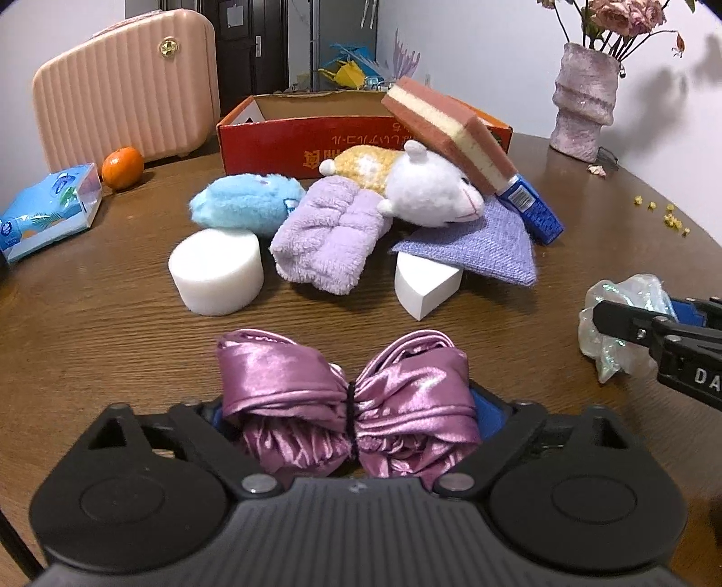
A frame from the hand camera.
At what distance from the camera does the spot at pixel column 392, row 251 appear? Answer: 21.8 centimeters
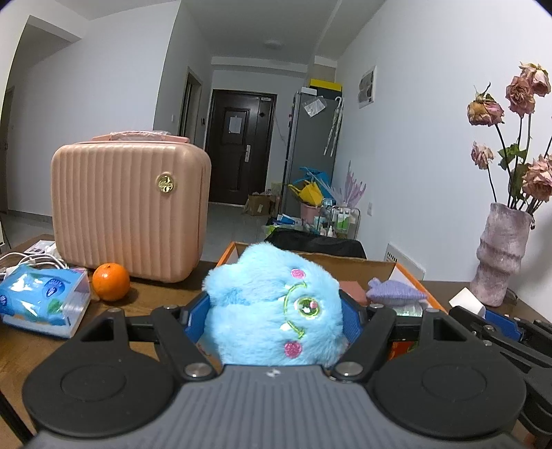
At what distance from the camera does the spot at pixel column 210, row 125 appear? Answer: 433.3 centimeters
